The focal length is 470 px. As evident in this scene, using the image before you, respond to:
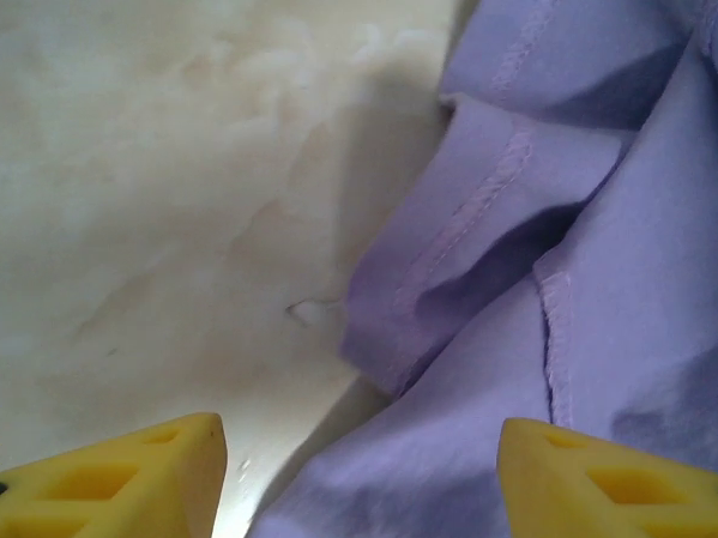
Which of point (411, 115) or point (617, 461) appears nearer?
point (617, 461)

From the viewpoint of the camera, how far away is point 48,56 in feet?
0.354

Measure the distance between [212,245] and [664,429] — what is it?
0.138m

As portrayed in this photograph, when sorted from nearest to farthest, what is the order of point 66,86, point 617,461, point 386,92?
point 617,461 → point 66,86 → point 386,92

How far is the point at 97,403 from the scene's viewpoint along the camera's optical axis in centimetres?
11.3

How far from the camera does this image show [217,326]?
0.120m

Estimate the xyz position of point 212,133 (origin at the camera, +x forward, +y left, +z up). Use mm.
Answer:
(118, 37, 34)

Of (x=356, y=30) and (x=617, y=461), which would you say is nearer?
(x=617, y=461)

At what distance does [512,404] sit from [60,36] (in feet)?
0.466

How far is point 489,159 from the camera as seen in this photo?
0.121 m

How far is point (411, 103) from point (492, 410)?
86 mm

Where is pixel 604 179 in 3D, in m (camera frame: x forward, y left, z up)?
(0.123, -0.065, 0.024)

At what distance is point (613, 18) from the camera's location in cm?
14.2

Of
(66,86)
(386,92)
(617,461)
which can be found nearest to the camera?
(617,461)

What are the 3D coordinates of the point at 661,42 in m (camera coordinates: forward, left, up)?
(0.142, -0.092, 0.069)

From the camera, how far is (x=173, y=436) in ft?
0.266

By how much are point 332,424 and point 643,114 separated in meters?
0.130

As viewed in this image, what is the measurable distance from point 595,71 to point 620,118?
0.053 ft

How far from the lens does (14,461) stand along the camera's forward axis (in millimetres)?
109

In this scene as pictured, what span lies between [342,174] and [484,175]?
3.7 centimetres

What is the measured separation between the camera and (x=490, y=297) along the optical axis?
0.424 ft

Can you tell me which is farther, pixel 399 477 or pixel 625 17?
pixel 625 17

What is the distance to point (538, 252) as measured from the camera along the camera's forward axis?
0.423ft
